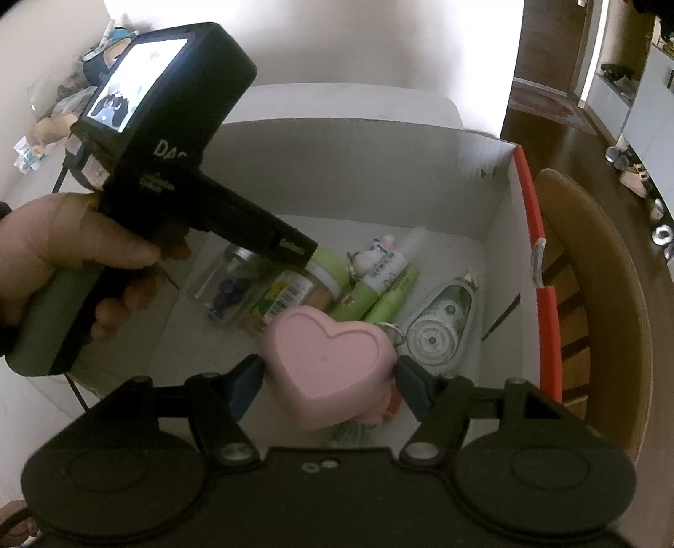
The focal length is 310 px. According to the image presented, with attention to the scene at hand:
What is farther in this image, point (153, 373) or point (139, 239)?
point (153, 373)

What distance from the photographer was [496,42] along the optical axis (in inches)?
27.70

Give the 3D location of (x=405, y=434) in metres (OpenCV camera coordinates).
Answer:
(0.052, 0.101, 0.195)

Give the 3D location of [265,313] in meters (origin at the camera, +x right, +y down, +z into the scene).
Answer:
(-0.043, 0.017, 0.205)

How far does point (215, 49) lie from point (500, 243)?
213mm

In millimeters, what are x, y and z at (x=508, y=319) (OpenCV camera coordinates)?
(105, 18, 162)

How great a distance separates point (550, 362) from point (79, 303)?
0.22m

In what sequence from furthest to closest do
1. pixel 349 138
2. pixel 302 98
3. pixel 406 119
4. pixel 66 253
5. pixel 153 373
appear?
pixel 302 98
pixel 406 119
pixel 153 373
pixel 349 138
pixel 66 253

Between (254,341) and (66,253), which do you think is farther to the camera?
(254,341)

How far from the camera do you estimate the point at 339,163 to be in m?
0.24

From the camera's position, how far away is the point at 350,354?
12.7 centimetres

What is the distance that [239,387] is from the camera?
0.10 meters

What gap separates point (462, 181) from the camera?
8.45 inches

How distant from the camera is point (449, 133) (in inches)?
7.31

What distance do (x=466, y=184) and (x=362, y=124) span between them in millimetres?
90

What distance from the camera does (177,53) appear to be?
0.288 feet

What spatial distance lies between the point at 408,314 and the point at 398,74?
42.67 inches

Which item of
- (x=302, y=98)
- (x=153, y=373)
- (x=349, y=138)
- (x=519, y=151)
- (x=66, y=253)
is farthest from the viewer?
(x=302, y=98)

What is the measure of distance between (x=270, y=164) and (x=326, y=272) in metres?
0.11

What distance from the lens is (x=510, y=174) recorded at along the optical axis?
181mm

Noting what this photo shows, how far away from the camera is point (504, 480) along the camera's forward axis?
0.140ft

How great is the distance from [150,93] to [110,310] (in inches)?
3.97
